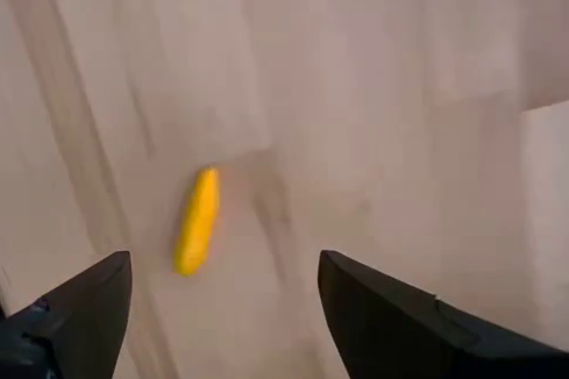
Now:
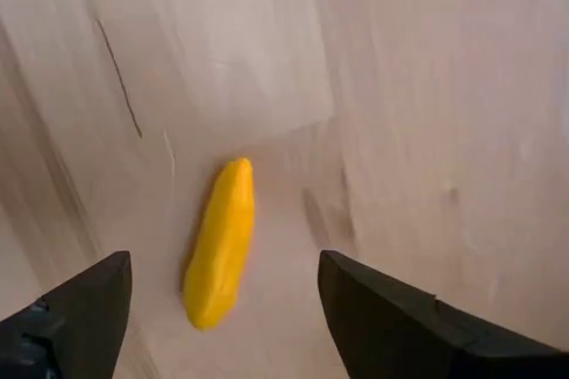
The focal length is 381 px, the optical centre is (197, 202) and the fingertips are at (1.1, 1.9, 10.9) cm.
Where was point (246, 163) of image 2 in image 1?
[212, 171]
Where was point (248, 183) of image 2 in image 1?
[213, 183]
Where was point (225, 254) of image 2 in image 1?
[197, 226]
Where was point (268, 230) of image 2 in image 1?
[230, 217]
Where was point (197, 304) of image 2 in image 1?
[180, 257]
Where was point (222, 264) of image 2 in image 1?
[195, 232]
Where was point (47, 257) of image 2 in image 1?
[95, 225]
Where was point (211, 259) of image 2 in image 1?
[189, 229]
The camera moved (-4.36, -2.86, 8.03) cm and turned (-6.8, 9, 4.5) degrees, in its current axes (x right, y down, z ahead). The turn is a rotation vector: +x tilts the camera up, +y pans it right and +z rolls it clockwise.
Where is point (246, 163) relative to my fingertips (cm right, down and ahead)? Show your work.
In image 1: (212, 171)
Lens distortion: small
Corrected for the turn = (212, 171) rotated by (6.8, -9, -4.5) degrees = (147, 126)
Shift in x = 147 - 246 = -99 px
Pixels from centre = 147 - 197 = -50 px
Depth = (focal length * move right - pixels from centre * move ahead) / shift = (381 * (-4.36) - (-50) * 8.03) / (-99) = (-1661.16 - (-401.5)) / (-99) = -1259.66 / (-99) = 12.7 cm
Right of the camera = (x - centre x) * depth / focal length = (246 - 197) * 12.7 / 381 = 1.6 cm
Down from the camera = (y - centre y) * depth / focal length = (163 - 202) * 12.7 / 381 = -1.3 cm
From the fingertips = (right, down, depth) - fingertips = (1.6, -1.3, 12.7) - (1.1, 1.9, 10.9) = (0.5, -3.2, 1.8) cm
Between the fingers? no
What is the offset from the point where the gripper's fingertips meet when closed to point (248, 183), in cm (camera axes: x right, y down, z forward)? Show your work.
In image 1: (213, 183)
Lens distortion: small
Corrected for the turn = (213, 183) rotated by (6.8, -9, -4.5) degrees = (149, 138)
Shift in x = 149 - 248 = -99 px
Pixels from centre = 149 - 197 = -48 px
Depth = (focal length * move right - pixels from centre * move ahead) / shift = (381 * (-4.36) - (-48) * 8.03) / (-99) = (-1661.16 - (-385.44)) / (-99) = -1275.72 / (-99) = 12.9 cm
Right of the camera = (x - centre x) * depth / focal length = (248 - 197) * 12.9 / 381 = 1.7 cm
Down from the camera = (y - centre y) * depth / focal length = (183 - 202) * 12.9 / 381 = -0.6 cm
From the fingertips = (right, down, depth) - fingertips = (1.7, -0.6, 12.9) - (1.1, 1.9, 10.9) = (0.6, -2.5, 2.0) cm
Between the fingers? no
